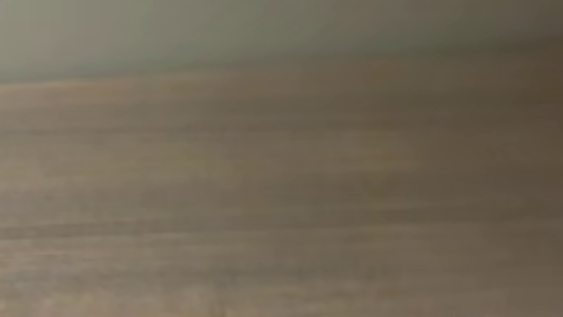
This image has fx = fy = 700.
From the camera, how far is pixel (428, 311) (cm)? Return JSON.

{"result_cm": 38.2}

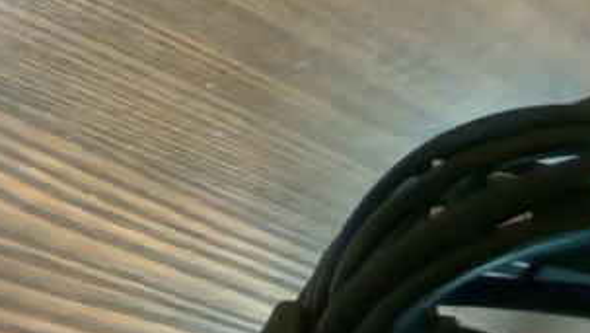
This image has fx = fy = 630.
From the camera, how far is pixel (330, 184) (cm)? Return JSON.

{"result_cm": 21.2}

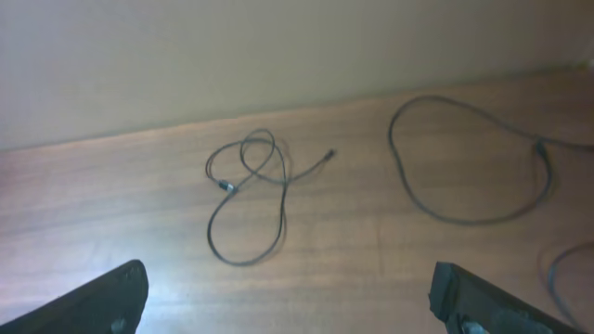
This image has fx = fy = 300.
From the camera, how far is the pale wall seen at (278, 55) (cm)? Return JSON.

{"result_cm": 58.0}

